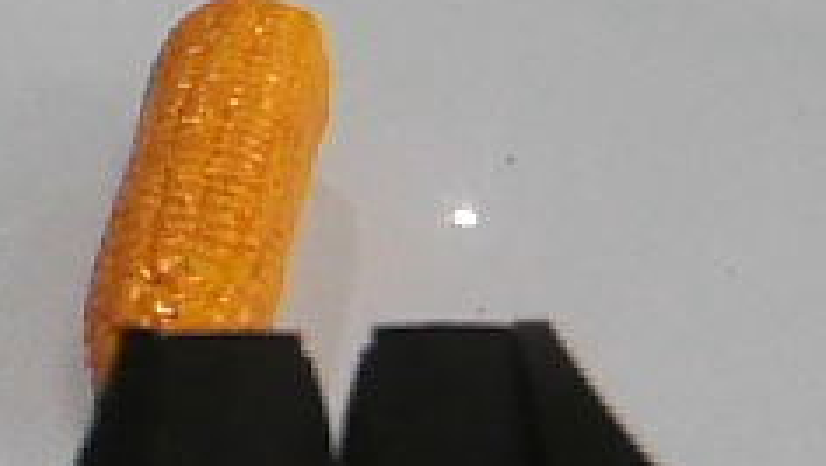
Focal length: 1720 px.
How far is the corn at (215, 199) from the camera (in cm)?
36.5
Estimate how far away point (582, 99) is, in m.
0.482
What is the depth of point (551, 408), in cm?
10.1
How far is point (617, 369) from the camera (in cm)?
38.3
